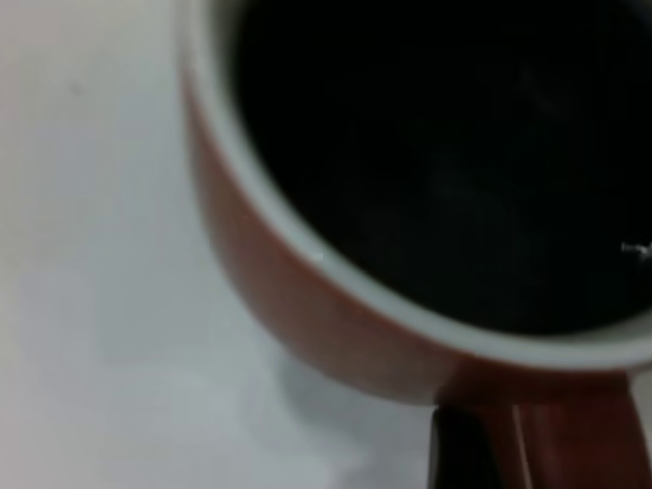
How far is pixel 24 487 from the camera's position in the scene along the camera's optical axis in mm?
173

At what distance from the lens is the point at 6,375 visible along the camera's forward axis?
176 mm

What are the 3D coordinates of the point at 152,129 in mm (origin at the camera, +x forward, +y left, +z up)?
(188, 45, 30)

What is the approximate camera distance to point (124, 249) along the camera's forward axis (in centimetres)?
18.3

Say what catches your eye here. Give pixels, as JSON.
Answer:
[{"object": "handle", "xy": [585, 465]}]

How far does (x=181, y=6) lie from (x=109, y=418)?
10.8 cm

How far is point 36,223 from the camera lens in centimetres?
18.2

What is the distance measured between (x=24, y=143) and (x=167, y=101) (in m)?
0.04

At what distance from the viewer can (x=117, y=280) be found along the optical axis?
0.18 m

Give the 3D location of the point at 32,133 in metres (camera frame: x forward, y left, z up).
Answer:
(0.185, 0.075, 0.028)

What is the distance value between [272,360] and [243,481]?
3.0 cm

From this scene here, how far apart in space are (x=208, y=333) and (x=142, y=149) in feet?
0.17

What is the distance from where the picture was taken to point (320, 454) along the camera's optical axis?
0.594ft

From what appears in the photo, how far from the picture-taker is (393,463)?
0.18 m

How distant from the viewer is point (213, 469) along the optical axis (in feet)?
0.58
